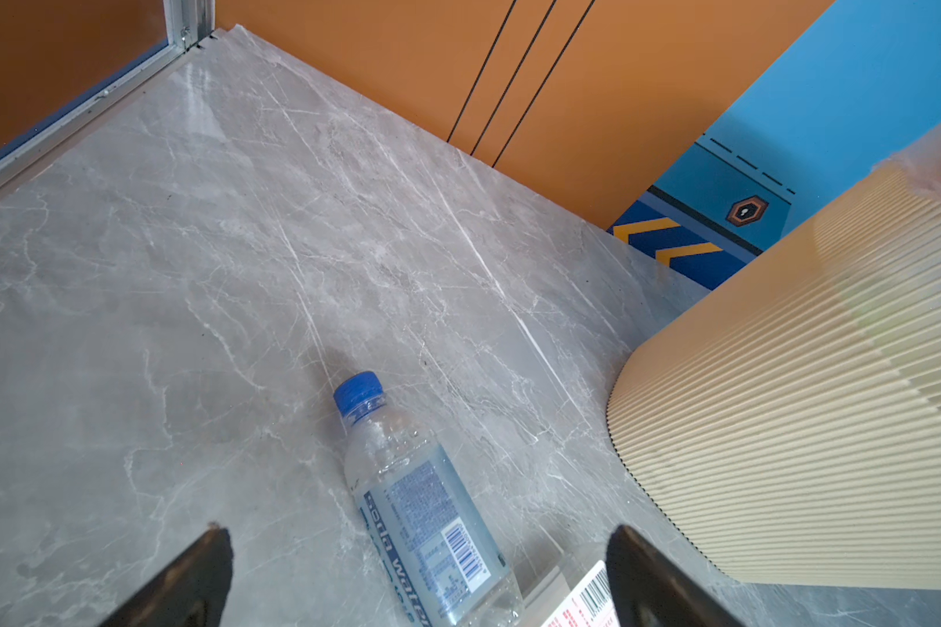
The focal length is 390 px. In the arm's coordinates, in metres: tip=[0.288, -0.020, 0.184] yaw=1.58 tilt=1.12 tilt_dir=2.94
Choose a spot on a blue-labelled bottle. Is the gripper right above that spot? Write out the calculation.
Blue-labelled bottle: at (448, 569)
Going straight down, the gripper lands at: (297, 594)
Offset right in the image: about 0.069 m
Offset up in the image: about 0.009 m
Image right, in the arm's axes = (cos(yaw), sin(yaw)) = (cos(1.58), sin(1.58)) = (-0.009, 1.000)
Image up, in the arm's axes = (-sin(yaw), cos(yaw)) = (-1.000, -0.009)
Move = offset right * image right + offset up * image up = 0.069 * (-0.009, 1.000) + 0.009 * (-1.000, -0.009) = (-0.010, 0.069) m
Target = tip + move = (0.288, -0.020) + (-0.010, 0.069) = (0.278, 0.049) m
Distance to move = sqrt((-0.010)^2 + 0.069^2) = 0.070 m
Lined up (within 0.02 m)? 0.070 >= 0.02, so no
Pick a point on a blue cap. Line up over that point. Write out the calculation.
Blue cap: at (359, 388)
Going straight down, the gripper lands at: (297, 594)
Offset right in the image: about 0.014 m
Offset up in the image: about 0.105 m
Image right, in the arm's axes = (cos(yaw), sin(yaw)) = (cos(1.58), sin(1.58)) = (-0.009, 1.000)
Image up, in the arm's axes = (-sin(yaw), cos(yaw)) = (-1.000, -0.009)
Move = offset right * image right + offset up * image up = 0.014 * (-0.009, 1.000) + 0.105 * (-1.000, -0.009) = (-0.105, 0.013) m
Target = tip + move = (0.288, -0.020) + (-0.105, 0.013) = (0.183, -0.007) m
Distance to move = sqrt((-0.105)^2 + 0.013^2) = 0.106 m
Lined up already (within 0.02 m)? 0.106 >= 0.02, so no
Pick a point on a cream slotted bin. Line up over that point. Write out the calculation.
Cream slotted bin: at (800, 412)
Going straight down, the gripper lands at: (297, 594)
Offset right in the image: about 0.276 m
Offset up in the image: about 0.088 m
Image right, in the arm's axes = (cos(yaw), sin(yaw)) = (cos(1.58), sin(1.58)) = (-0.009, 1.000)
Image up, in the arm's axes = (-sin(yaw), cos(yaw)) = (-1.000, -0.009)
Move = offset right * image right + offset up * image up = 0.276 * (-0.009, 1.000) + 0.088 * (-1.000, -0.009) = (-0.090, 0.275) m
Target = tip + move = (0.288, -0.020) + (-0.090, 0.275) = (0.198, 0.255) m
Distance to move = sqrt((-0.090)^2 + 0.275^2) = 0.289 m
Lined up already (within 0.02 m)? 0.289 >= 0.02, so no
